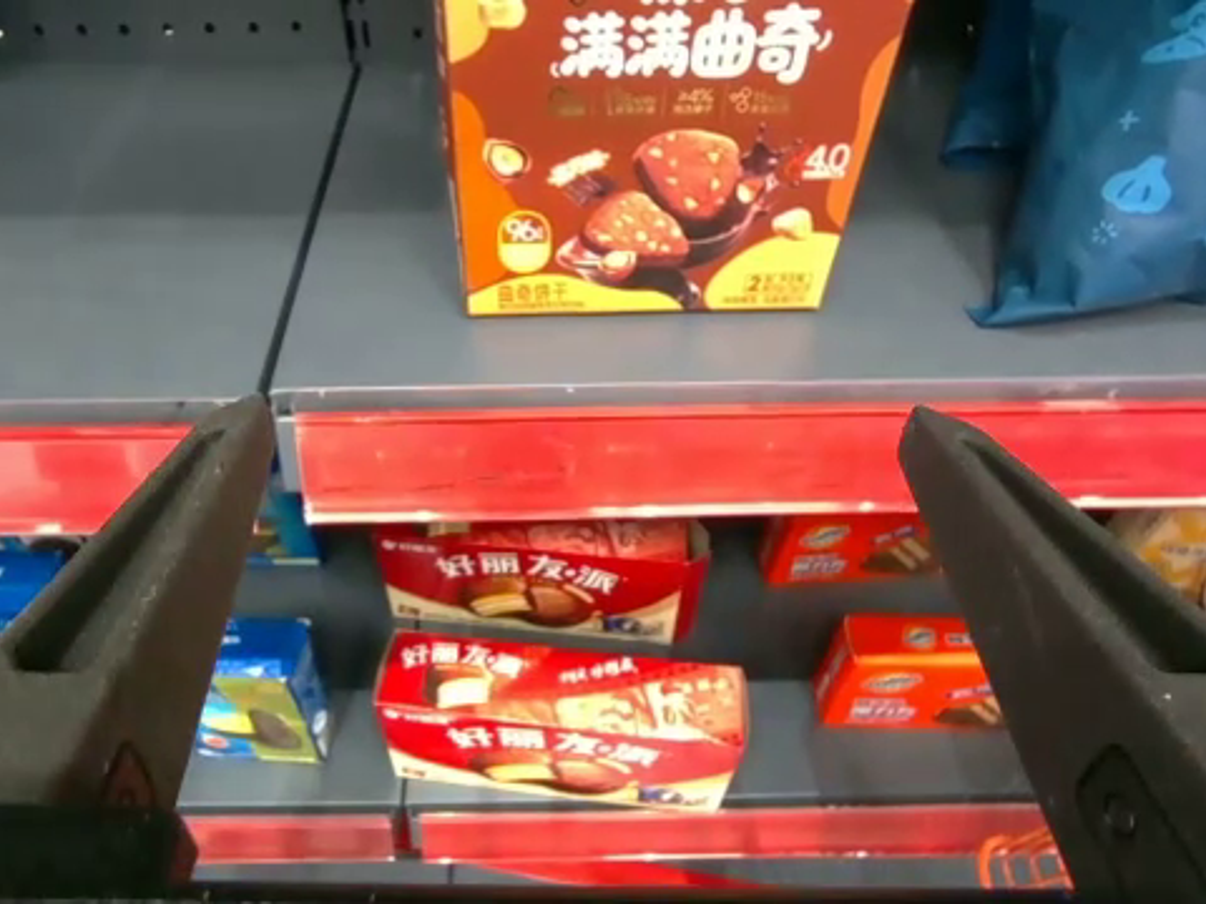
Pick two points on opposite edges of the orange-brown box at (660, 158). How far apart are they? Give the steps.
True size: about 13.5 cm
Edge pixels: (450, 158), (865, 158)
Size in the image = 865 - 450 = 415 px
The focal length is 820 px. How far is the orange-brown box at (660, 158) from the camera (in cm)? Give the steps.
Depth = focal length * true size / size in the image = 820 * 13.5 / 415 = 26.7 cm
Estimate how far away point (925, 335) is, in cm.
30.2
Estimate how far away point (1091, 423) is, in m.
0.28
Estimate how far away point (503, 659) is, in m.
0.54
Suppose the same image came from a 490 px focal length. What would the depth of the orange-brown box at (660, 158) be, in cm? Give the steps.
Depth = focal length * true size / size in the image = 490 * 13.5 / 415 = 15.9 cm
